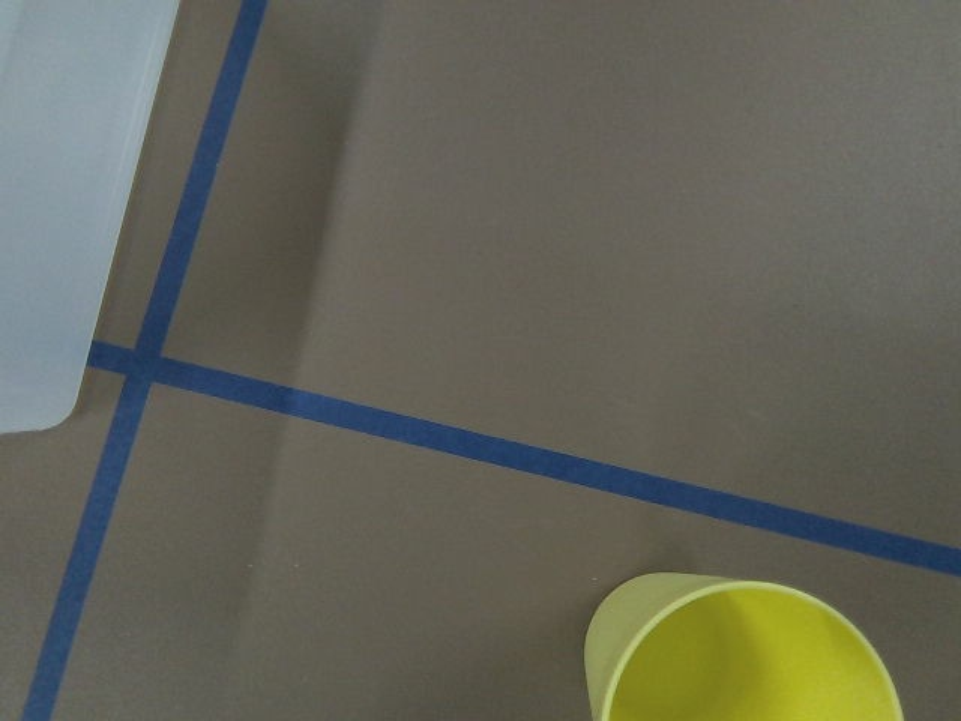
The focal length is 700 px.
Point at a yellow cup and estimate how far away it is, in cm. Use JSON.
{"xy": [682, 646], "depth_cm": 25.0}
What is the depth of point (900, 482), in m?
0.26
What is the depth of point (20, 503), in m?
0.25
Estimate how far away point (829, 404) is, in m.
0.26
